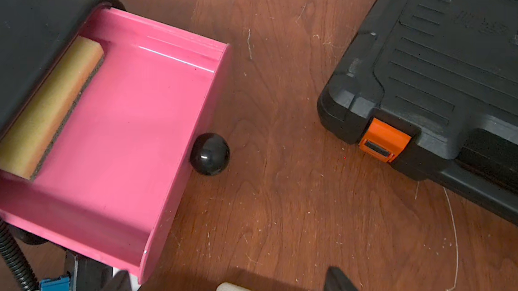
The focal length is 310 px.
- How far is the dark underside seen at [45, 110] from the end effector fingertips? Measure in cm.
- It's 19.9 cm.
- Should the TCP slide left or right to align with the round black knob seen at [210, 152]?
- That's left.
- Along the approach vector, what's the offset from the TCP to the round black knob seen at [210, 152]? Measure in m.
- Close to 0.137 m.
